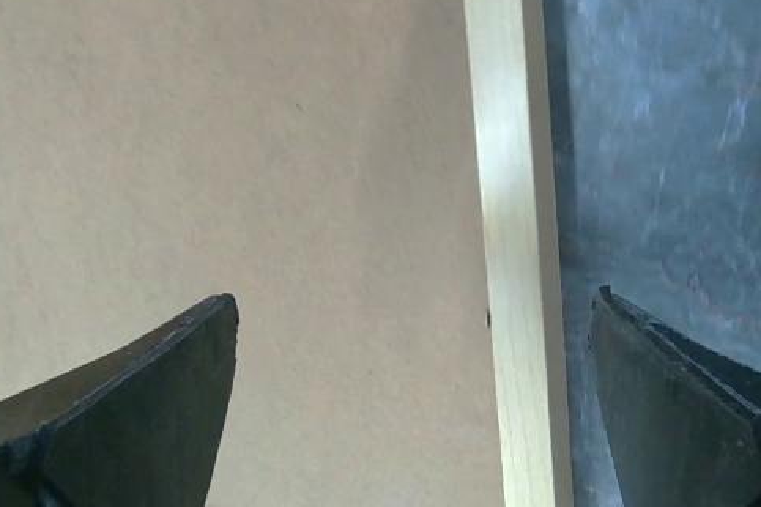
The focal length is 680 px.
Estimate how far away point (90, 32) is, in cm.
25.3
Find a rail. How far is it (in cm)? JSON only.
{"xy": [508, 167], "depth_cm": 18.0}
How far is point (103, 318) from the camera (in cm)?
28.8
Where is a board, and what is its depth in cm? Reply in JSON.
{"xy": [180, 88], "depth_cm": 23.6}
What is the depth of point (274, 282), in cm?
23.5
